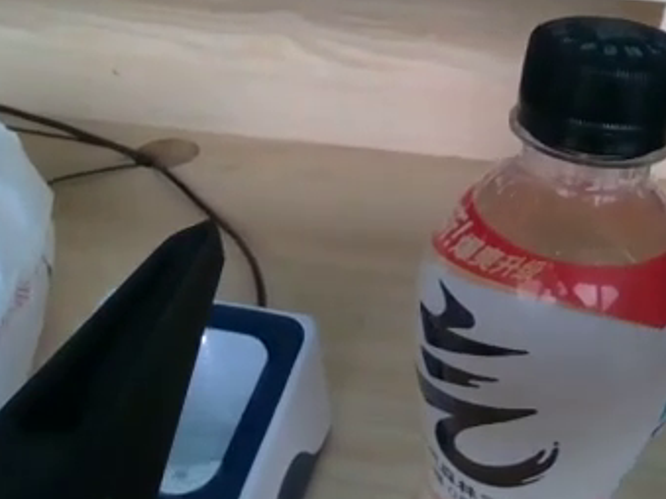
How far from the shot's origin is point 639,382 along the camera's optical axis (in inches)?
4.77

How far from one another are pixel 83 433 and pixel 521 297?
0.250ft

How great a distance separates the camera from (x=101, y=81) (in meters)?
0.547

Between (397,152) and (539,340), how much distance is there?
0.399m

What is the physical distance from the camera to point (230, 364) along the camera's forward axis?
26.1cm

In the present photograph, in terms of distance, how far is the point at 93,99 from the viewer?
56.2 cm

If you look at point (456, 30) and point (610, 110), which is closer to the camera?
point (610, 110)

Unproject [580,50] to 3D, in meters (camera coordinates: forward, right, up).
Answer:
(0.106, 0.042, 0.034)

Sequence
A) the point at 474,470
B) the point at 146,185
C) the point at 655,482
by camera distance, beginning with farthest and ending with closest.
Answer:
the point at 146,185
the point at 655,482
the point at 474,470

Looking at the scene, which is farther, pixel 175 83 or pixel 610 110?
pixel 175 83

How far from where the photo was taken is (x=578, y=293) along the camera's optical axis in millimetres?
115

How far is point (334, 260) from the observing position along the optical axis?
1.372ft

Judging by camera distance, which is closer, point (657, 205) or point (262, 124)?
point (657, 205)

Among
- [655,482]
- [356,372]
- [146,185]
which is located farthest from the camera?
[146,185]

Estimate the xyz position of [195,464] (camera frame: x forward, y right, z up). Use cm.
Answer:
(23.0, -4.6, -7.4)

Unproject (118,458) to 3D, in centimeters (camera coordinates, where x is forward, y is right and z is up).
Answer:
(8.4, -2.6, -2.6)

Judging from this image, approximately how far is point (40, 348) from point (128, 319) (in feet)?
1.020

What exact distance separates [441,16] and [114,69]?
261 mm

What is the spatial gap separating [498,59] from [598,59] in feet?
1.178

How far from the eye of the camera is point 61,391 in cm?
8.4

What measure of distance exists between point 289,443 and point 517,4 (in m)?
0.319

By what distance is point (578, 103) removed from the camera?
108 millimetres

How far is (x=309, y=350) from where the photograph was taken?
26.5cm
